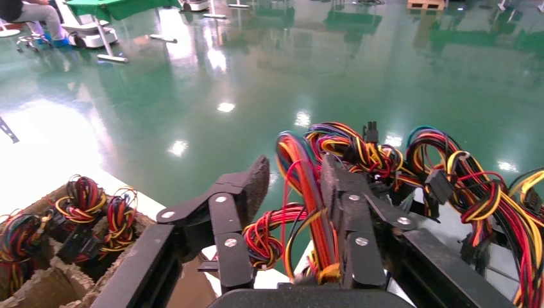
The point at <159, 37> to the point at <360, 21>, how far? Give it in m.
Approximately 3.321 meters
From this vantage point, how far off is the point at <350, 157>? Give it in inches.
Approximately 11.3 inches
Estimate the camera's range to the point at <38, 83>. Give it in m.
Approximately 3.099 meters
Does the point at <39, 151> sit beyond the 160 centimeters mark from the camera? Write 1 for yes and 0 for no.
0
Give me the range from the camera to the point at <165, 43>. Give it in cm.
Approximately 406.5 centimeters
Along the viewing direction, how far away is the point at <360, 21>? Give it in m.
Approximately 4.793 meters
